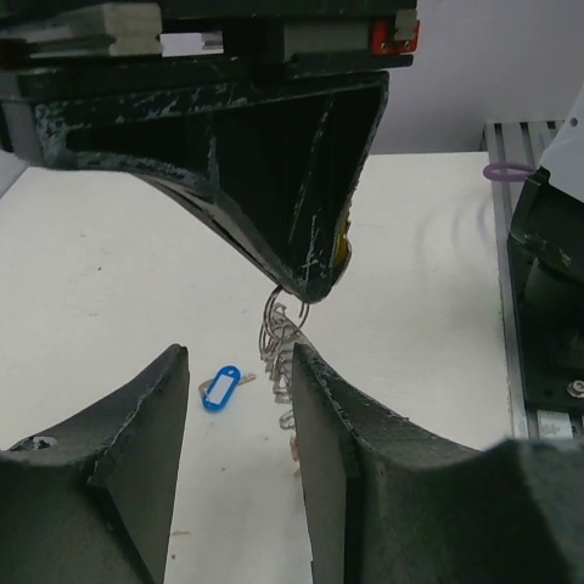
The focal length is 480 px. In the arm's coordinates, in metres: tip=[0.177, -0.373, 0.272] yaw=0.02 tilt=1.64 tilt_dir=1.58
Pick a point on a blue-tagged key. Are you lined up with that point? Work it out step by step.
Blue-tagged key: pixel (223, 386)
Going straight down, the gripper lands at: (241, 354)
Error right in the image ~ -0.072 m
Error up in the image ~ 0.149 m (measured in the arm's xy plane; from this camera angle, the point appears below the landing spot)
Image right, in the arm's axes = (cos(yaw), sin(yaw)) = (cos(0.02), sin(0.02)) = (1.000, 0.020)
Image up, in the arm's axes = (-sin(yaw), cos(yaw)) = (-0.020, 1.000)
Move = error right * image right + error up * image up = -0.072 * (1.000, 0.020) + 0.149 * (-0.020, 1.000) = (-0.075, 0.148) m
Target = tip + move = (0.177, -0.373) + (-0.075, 0.148) = (0.102, -0.225) m
Distance to move = sqrt((-0.075)**2 + 0.148**2) = 0.166 m
Lined up (within 0.02 m)? 0.166 >= 0.02, so no
